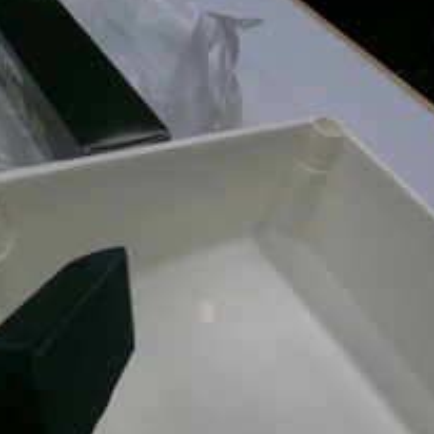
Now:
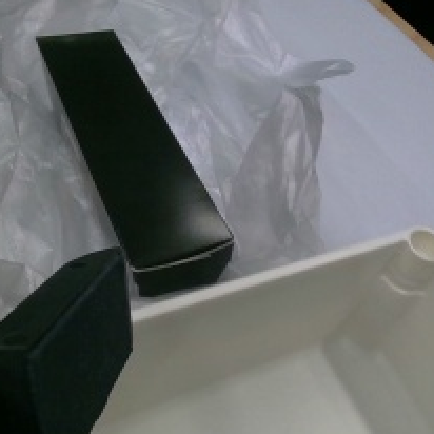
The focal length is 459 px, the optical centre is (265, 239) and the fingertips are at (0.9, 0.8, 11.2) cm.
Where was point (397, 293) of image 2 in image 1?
[309, 173]
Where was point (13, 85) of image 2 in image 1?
out of view
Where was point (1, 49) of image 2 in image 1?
out of view
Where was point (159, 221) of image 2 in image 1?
[103, 119]
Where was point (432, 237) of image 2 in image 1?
[333, 122]
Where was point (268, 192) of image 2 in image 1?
[196, 101]
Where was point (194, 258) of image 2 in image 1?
[137, 144]
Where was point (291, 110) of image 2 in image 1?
[212, 28]
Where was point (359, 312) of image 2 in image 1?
[280, 201]
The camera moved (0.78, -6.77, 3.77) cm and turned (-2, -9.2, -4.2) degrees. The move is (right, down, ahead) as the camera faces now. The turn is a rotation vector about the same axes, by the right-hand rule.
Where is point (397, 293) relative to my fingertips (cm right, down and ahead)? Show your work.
In image 1: (309, 173)
Lens distortion: small
With the camera's turn undone = (309, 173) rotated by (2, 9.2, 4.2) degrees = (391, 161)
Disparity in y = 161 - 293 = -132 px
Pixels from centre = 161 - 239 = -78 px
Depth = (focal length × move down - pixels from centre × move ahead) / disparity = (459 × (-6.77) - (-78) × 3.77) / (-132) = (-3107.43 - (-294.06)) / (-132) = -2813.37 / (-132) = 21.3 cm
Right of the camera = (x - centre x) × depth / focal length = (397 - 265) × 21.3 / 459 = 6.1 cm
Down from the camera = (y - centre y) × depth / focal length = (293 - 239) × 21.3 / 459 = 2.5 cm
Offset = (right, down, depth) - fingertips = (6.1, 2.5, 21.3) - (0.9, 0.8, 11.2) = (5.2, 1.7, 10.1) cm
Would the fingertips close on that exact spot? no
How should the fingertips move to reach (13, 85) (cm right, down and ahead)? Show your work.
In image 1: out of view, so can't triangulate
Depth ≈ 26.2 cm
Right of the camera ≈ -14.5 cm
Down from the camera ≈ -8.9 cm
Offset = (right, down, depth) - fingertips = (-14.5, -8.9, 26.2) - (0.9, 0.8, 11.2) = (-15.4, -9.7, 15.0) cm
Would the fingertips close on that exact spot? no
